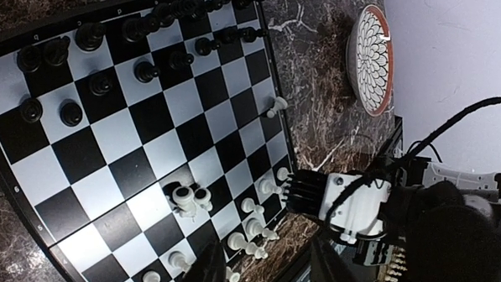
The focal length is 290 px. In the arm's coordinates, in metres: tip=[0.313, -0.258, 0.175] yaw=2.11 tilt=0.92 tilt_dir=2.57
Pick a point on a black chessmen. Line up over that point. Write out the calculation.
Black chessmen: pixel (90, 33)
Going straight down, the gripper lands at: (115, 171)
Offset right in the image ≈ -0.020 m
Offset up in the image ≈ 0.095 m
Image right, in the arm's axes = (cos(yaw), sin(yaw)) = (cos(2.11), sin(2.11)) = (-0.513, 0.858)
Image up, in the arm's axes = (-sin(yaw), cos(yaw)) = (-0.858, -0.513)
Move = offset right × image right + offset up × image up = -0.020 × (-0.513, 0.858) + 0.095 × (-0.858, -0.513) = (-0.071, -0.066) m
Goal = tip + move = (0.313, -0.258) + (-0.071, -0.066) = (0.242, -0.324) m
Distance to move = √((-0.071)² + (-0.066)²) = 0.097 m
Lined up before moving (within 0.02 m)? 0.097 ≥ 0.02, so no
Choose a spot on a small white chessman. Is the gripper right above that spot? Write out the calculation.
Small white chessman: pixel (237, 242)
Going straight down, the gripper lands at: (115, 171)
Offset right in the image ≈ 0.109 m
Offset up in the image ≈ -0.098 m
Image right, in the arm's axes = (cos(yaw), sin(yaw)) = (cos(2.11), sin(2.11)) = (-0.513, 0.858)
Image up, in the arm's axes = (-sin(yaw), cos(yaw)) = (-0.858, -0.513)
Move = offset right × image right + offset up × image up = 0.109 × (-0.513, 0.858) + (-0.098) × (-0.858, -0.513) = (0.028, 0.144) m
Goal = tip + move = (0.313, -0.258) + (0.028, 0.144) = (0.341, -0.114) m
Distance to move = √(0.028² + 0.144²) = 0.147 m
Lined up (within 0.02 m)? 0.147 ≥ 0.02, so no
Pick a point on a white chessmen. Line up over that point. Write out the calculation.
White chessmen: pixel (248, 206)
Going straight down, the gripper lands at: (115, 171)
Offset right in the image ≈ 0.129 m
Offset up in the image ≈ -0.062 m
Image right, in the arm's axes = (cos(yaw), sin(yaw)) = (cos(2.11), sin(2.11)) = (-0.513, 0.858)
Image up, in the arm's axes = (-sin(yaw), cos(yaw)) = (-0.858, -0.513)
Move = offset right × image right + offset up × image up = 0.129 × (-0.513, 0.858) + (-0.062) × (-0.858, -0.513) = (-0.013, 0.142) m
Goal = tip + move = (0.313, -0.258) + (-0.013, 0.142) = (0.300, -0.116) m
Distance to move = √((-0.013)² + 0.142²) = 0.143 m
Lined up before moving (within 0.02 m)? 0.143 ≥ 0.02, so no
